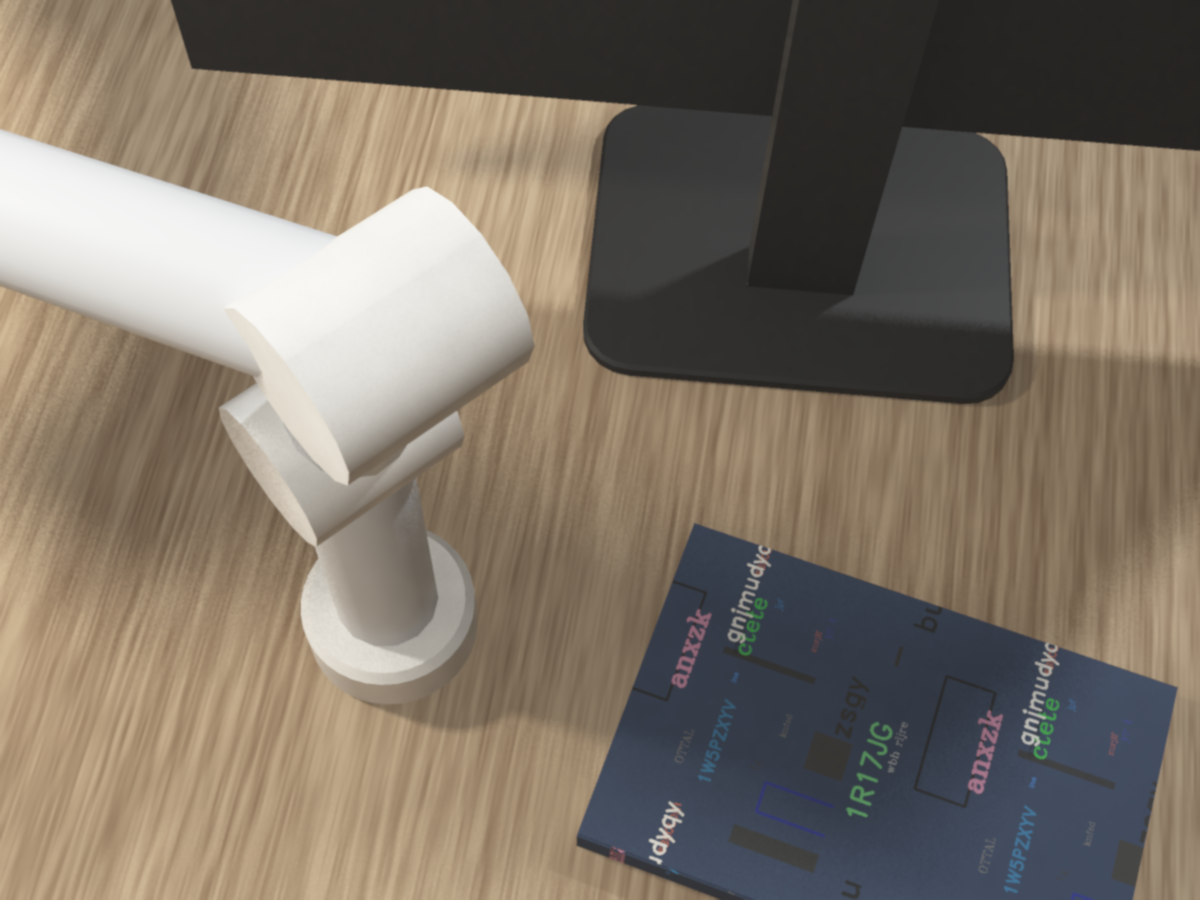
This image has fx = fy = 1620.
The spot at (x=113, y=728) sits 73.5cm from the camera.
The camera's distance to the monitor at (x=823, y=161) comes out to 74.2cm.
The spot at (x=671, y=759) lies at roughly 71.4cm from the camera.
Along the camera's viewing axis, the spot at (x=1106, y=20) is 68.4cm out.
